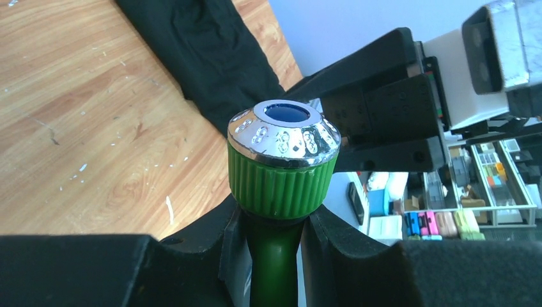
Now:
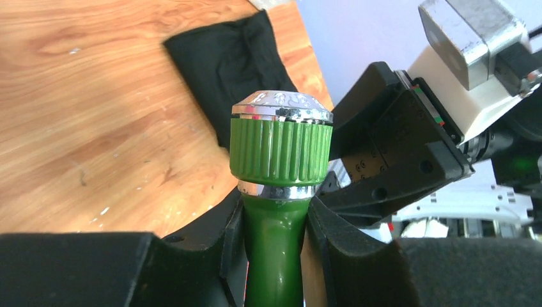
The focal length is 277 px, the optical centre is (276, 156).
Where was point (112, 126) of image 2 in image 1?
[73, 84]
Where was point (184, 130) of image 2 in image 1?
[148, 85]
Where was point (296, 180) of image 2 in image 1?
moved
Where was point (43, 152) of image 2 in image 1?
[5, 113]
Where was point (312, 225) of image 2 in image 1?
on the gripper
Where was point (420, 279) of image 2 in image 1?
on the gripper
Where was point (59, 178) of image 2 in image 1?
[29, 138]
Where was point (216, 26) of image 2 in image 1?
out of view
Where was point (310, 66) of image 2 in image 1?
[266, 15]
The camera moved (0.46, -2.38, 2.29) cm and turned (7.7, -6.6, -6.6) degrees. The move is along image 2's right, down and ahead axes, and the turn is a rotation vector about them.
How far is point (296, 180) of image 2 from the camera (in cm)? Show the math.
Match in image 1: it moved, so can't triangulate
Depth ≈ 9.4 cm
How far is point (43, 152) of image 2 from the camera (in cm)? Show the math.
Match in image 1: (5, 113)
Lens distortion: small
Without the rotation = (5, 113) rotated by (-7.7, 6.6, 6.6) degrees = (69, 127)
Shift in x = 69 - 43 = 26 px
Pixels from centre = 69 - 276 = -207 px
Depth = (focal length × move right - pixels from centre × move ahead) / shift = (277 × 0.46 - (-207) × 2.29) / 26 = (127.42 - (-474.03)) / 26 = 601.45 / 26 = 23.1 cm
